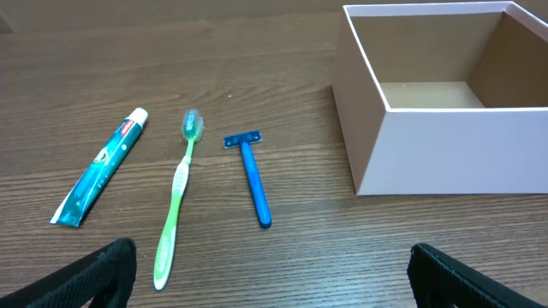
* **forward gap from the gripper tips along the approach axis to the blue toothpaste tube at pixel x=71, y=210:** 12.7cm
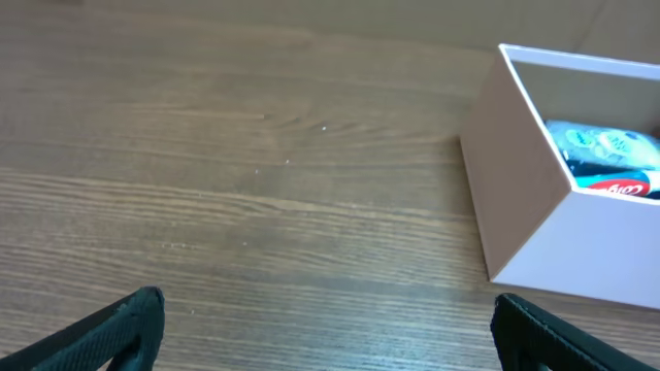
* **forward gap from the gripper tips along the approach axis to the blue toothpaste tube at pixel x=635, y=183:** 17.3cm
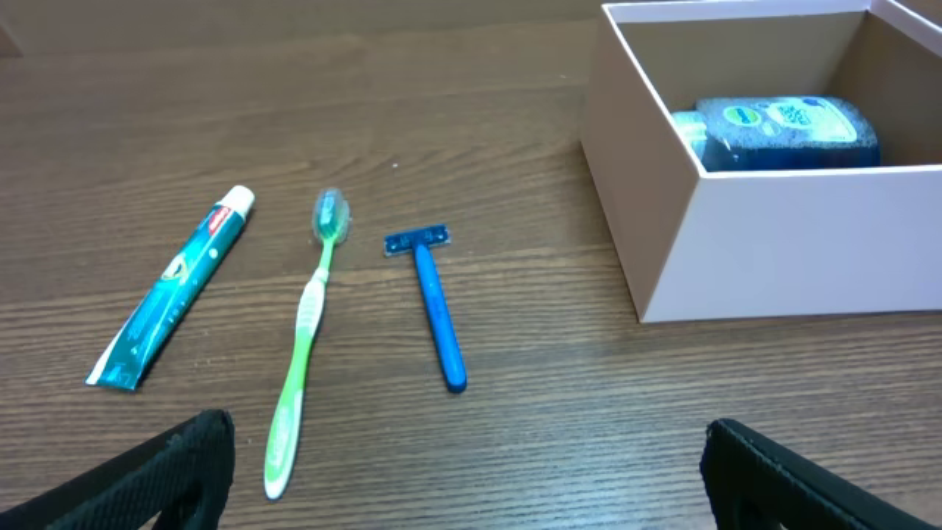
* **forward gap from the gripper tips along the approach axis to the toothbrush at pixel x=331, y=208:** 22.1cm
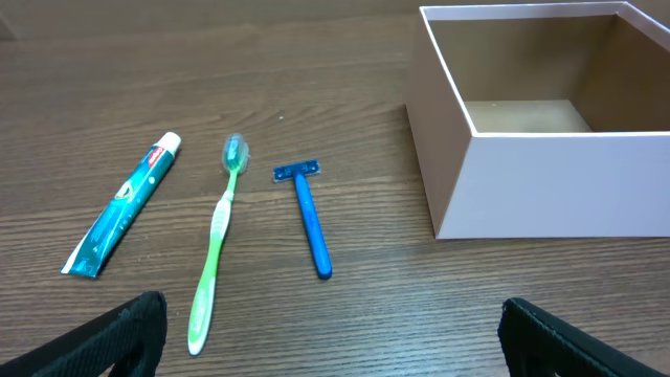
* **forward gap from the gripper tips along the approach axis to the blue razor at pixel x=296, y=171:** 21.1cm
